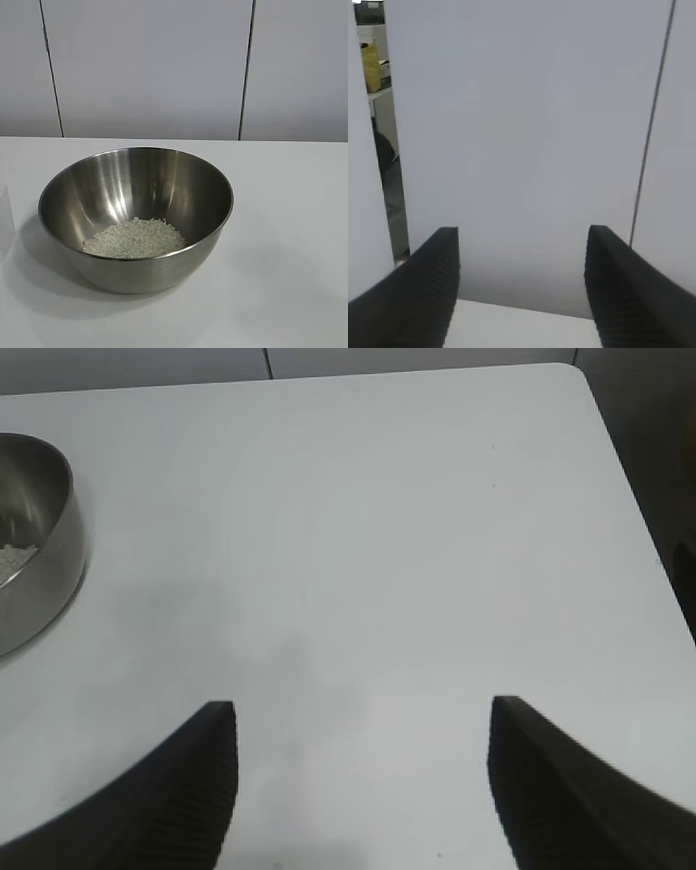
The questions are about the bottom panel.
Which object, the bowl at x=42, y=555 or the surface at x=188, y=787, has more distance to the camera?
The bowl at x=42, y=555

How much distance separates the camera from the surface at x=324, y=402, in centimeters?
About 61.6 centimeters

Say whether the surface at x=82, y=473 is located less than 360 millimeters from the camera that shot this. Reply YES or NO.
NO

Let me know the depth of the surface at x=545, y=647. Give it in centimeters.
About 40.6 centimeters

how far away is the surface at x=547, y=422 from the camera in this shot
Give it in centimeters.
About 57.8 centimeters

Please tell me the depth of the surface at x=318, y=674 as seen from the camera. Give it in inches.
About 15.6 inches

